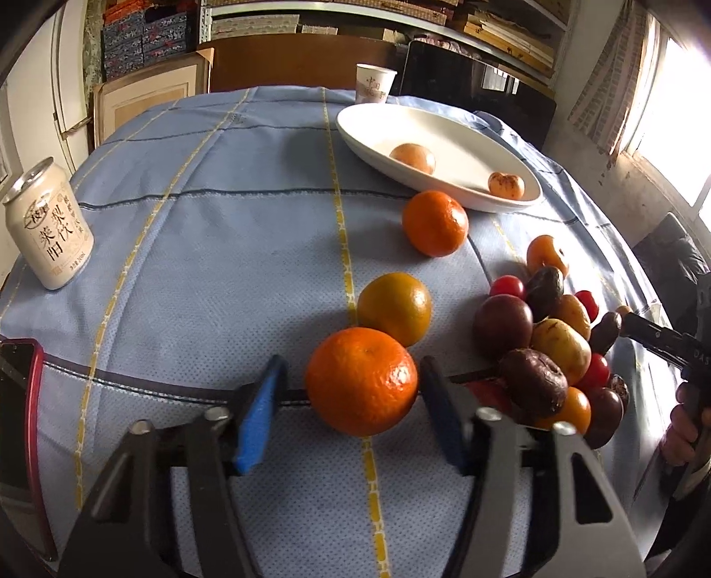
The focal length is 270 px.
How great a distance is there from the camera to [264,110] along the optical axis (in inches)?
13.94

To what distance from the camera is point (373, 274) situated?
174mm

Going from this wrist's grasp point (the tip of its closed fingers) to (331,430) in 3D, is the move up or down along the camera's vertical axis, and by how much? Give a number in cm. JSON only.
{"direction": "down", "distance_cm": 2.8}

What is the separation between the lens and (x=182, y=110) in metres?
0.35

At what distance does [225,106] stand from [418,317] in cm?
48.7

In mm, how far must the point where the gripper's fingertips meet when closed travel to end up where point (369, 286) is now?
40

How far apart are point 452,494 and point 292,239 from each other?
0.593 ft

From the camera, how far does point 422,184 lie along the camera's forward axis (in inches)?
8.22

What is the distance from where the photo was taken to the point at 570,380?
115mm

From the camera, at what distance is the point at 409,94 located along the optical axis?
3.280 feet

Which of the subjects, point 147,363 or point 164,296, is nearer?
point 147,363

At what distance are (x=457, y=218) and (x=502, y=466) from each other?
0.493ft

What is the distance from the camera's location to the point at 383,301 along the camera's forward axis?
127 mm

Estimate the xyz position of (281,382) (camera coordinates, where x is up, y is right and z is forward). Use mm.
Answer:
(-38, -30, 110)

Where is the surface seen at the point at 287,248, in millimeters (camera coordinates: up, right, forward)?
(30, -43, 177)

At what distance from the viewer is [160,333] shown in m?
0.13

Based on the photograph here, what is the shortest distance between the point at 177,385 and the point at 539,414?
0.573 feet

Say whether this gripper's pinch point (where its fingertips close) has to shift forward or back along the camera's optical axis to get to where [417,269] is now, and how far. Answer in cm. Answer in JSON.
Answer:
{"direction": "forward", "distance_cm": 5.3}

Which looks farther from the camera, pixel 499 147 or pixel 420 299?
pixel 499 147

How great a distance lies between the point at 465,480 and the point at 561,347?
0.290 feet

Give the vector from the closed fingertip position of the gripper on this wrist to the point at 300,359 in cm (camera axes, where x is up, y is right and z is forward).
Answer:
(0.2, -2.5, 0.3)

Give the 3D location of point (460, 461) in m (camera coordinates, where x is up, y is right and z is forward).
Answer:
(-0.048, 0.031, 0.064)

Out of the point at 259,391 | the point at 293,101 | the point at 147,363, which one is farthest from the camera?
the point at 293,101

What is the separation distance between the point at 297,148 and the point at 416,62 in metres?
1.11

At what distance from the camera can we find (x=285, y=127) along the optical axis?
0.31 metres

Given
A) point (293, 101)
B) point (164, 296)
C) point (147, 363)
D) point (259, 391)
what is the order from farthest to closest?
point (293, 101) > point (164, 296) > point (147, 363) > point (259, 391)
